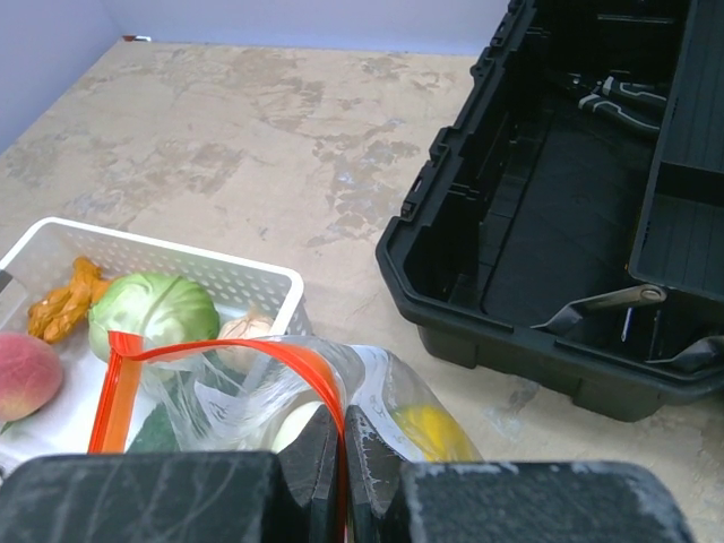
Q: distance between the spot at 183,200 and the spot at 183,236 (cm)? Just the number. 5.7
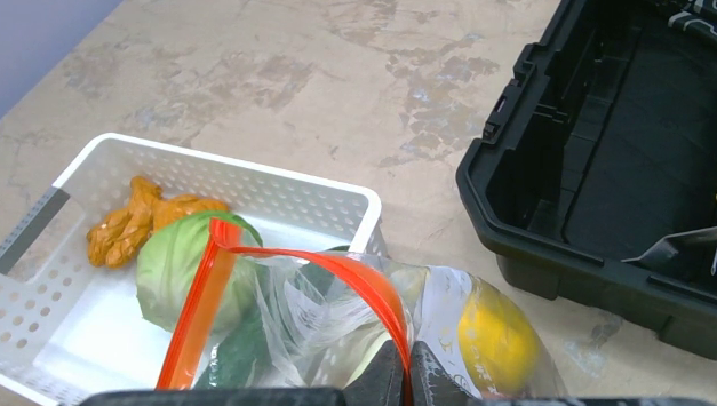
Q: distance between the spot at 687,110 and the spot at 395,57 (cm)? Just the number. 30.6
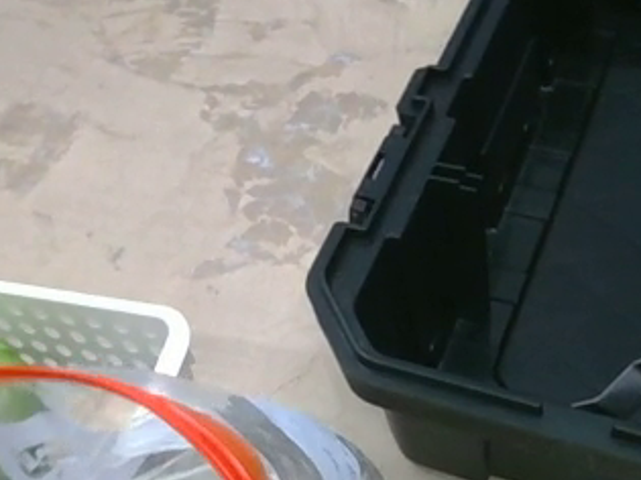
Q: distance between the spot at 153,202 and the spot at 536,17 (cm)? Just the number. 25.2
